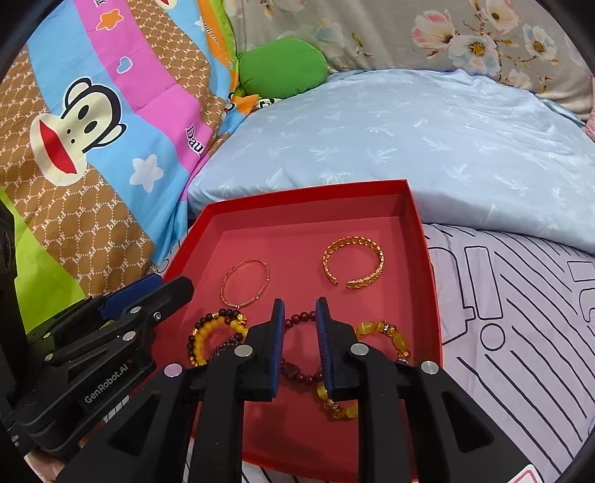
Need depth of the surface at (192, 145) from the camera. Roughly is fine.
Approximately 38cm.
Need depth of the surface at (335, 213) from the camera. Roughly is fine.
Approximately 25cm.
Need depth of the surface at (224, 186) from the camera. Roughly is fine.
Approximately 33cm.
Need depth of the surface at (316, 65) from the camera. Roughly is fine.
Approximately 66cm.
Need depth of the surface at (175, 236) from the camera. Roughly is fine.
Approximately 36cm.
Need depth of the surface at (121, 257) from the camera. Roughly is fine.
Approximately 26cm.
